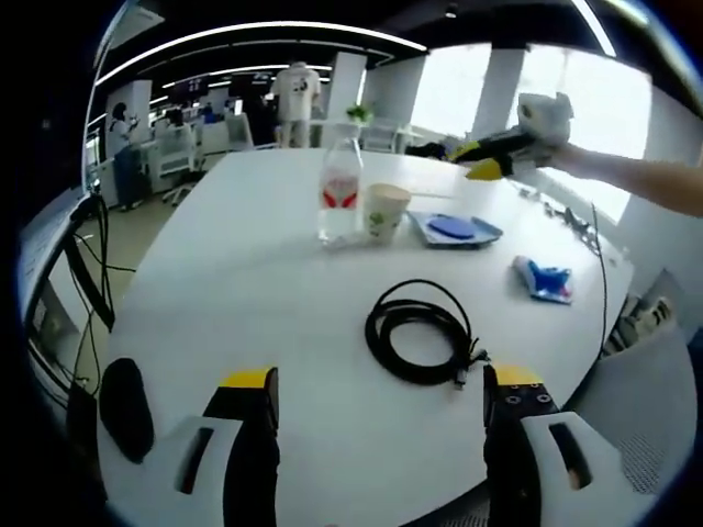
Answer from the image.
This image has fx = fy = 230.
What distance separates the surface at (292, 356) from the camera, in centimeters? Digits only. 19.5
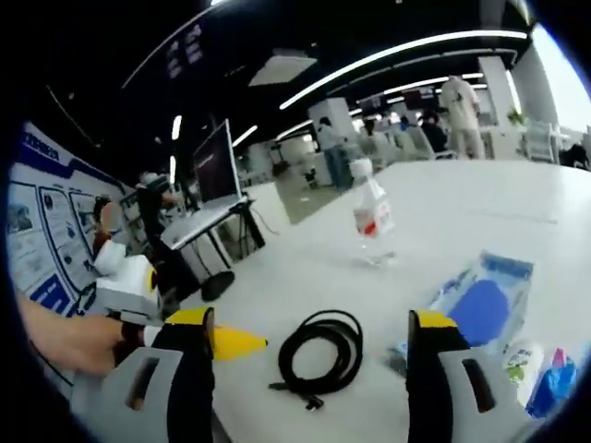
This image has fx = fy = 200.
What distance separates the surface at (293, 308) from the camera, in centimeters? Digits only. 29.9
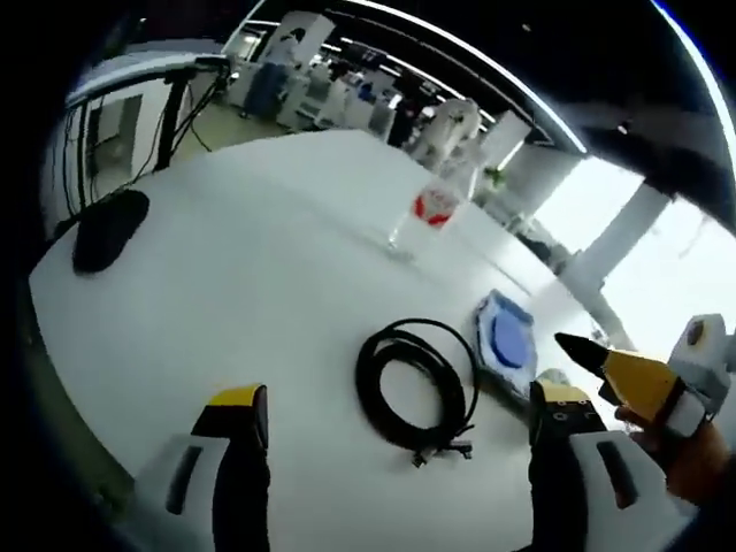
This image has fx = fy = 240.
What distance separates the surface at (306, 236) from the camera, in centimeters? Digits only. 25.6
